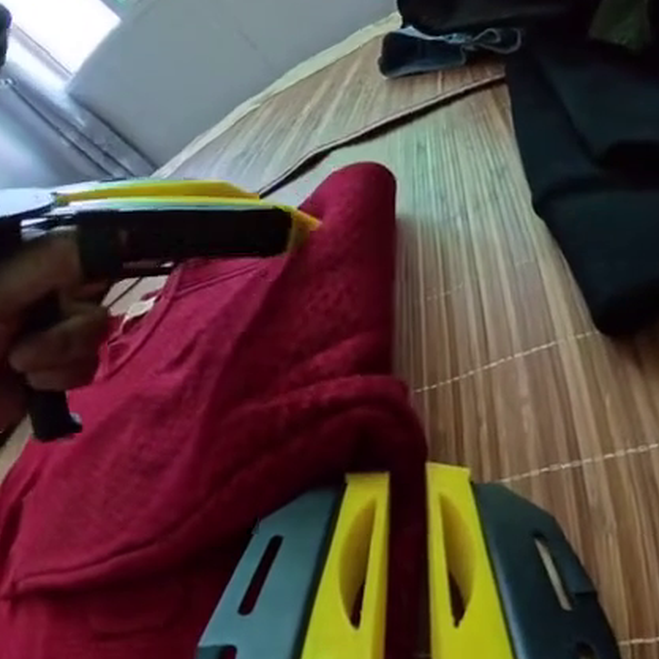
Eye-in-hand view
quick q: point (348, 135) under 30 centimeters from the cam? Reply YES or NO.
NO
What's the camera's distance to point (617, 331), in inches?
That's 6.3 inches.
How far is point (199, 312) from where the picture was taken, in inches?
It's about 15.2 inches away.
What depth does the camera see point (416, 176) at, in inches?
Depth: 13.8 inches.
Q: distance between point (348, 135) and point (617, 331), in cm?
It comes to 41.3 centimeters.
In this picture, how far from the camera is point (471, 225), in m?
The depth is 0.268 meters.
